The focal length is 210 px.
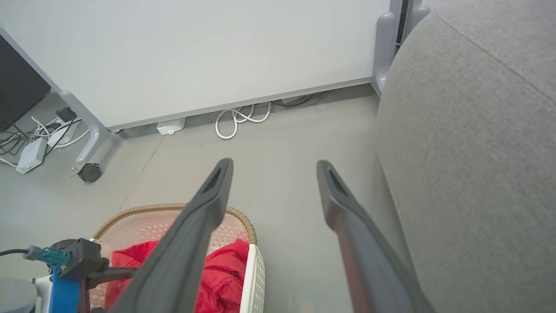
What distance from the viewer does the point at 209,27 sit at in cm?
51.2

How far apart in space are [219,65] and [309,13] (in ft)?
0.877

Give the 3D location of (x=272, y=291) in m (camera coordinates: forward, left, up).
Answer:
(0.379, 0.006, -0.247)

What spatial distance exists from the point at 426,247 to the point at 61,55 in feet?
2.989

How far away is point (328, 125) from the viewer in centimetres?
62.5

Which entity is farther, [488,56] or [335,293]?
[335,293]

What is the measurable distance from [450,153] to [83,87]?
90.0 centimetres

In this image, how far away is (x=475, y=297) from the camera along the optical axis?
0.143m

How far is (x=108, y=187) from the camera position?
2.166 feet

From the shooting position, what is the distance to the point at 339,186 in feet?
0.290

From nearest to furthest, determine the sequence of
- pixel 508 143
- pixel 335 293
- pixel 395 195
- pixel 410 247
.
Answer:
1. pixel 508 143
2. pixel 410 247
3. pixel 395 195
4. pixel 335 293

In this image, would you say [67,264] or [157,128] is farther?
[157,128]

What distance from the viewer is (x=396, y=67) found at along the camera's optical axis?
0.940ft

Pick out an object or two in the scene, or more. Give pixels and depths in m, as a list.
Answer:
- pale panel [195,56]: 0.566 m

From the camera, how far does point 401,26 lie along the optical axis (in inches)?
19.98

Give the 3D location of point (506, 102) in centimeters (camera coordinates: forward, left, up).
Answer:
(13.4, -15.6, 3.6)

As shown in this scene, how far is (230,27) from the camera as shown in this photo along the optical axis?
0.511m

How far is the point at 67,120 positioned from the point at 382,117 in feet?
4.585
